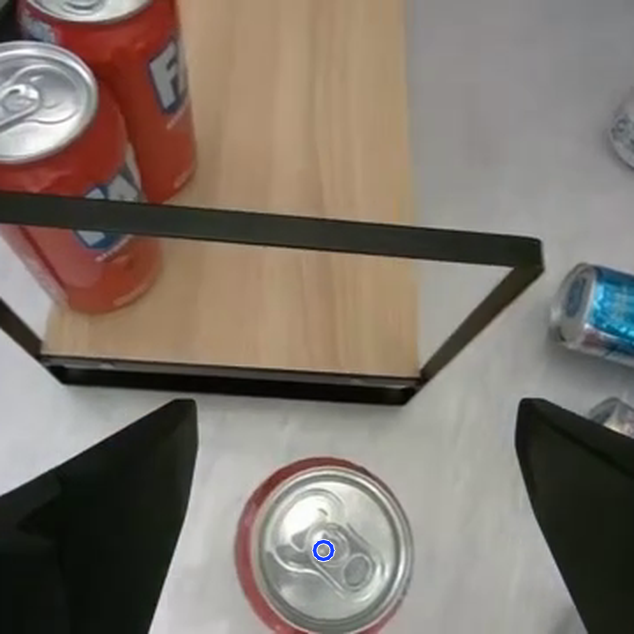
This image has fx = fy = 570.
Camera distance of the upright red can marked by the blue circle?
~18.9 centimeters
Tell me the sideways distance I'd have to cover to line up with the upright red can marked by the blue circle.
0.2 centimeters to the left
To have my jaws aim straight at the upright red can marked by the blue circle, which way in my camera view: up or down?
Down
